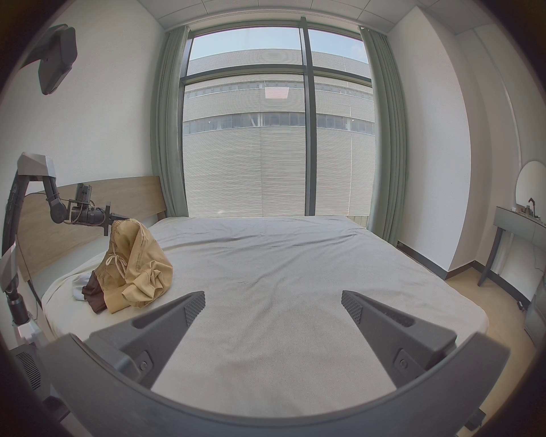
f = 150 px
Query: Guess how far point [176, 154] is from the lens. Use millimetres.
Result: around 1277 millimetres
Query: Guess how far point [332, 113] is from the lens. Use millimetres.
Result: around 1278 millimetres
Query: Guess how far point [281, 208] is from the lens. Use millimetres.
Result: around 1627 millimetres
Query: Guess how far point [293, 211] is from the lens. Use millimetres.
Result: around 1641 millimetres
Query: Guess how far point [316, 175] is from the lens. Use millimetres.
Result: around 1409 millimetres
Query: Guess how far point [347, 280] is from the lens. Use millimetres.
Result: around 515 millimetres
